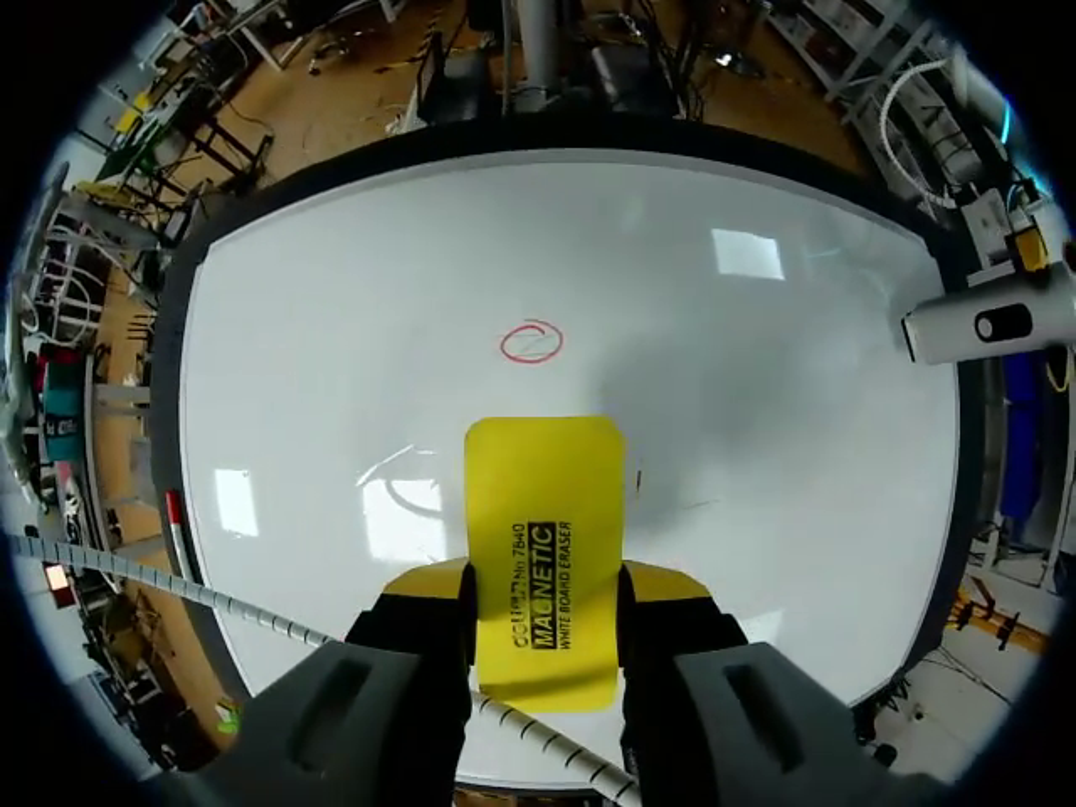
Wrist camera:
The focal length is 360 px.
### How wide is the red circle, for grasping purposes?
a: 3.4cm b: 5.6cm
a

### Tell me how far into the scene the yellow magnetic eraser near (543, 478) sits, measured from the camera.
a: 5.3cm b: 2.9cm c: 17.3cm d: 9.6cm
d

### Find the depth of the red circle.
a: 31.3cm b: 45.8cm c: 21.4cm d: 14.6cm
c

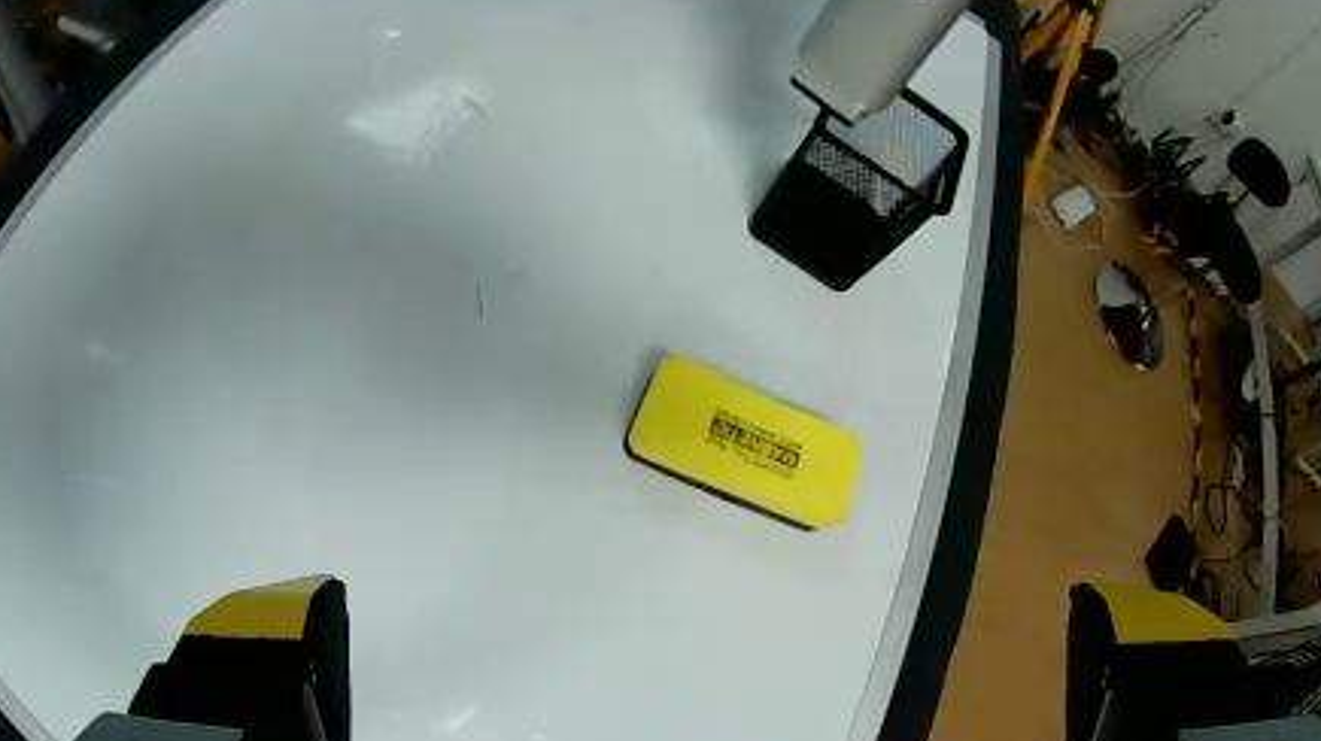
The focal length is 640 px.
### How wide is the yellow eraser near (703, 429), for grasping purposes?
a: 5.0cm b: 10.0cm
a

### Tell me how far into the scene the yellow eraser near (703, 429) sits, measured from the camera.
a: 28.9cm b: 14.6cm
a

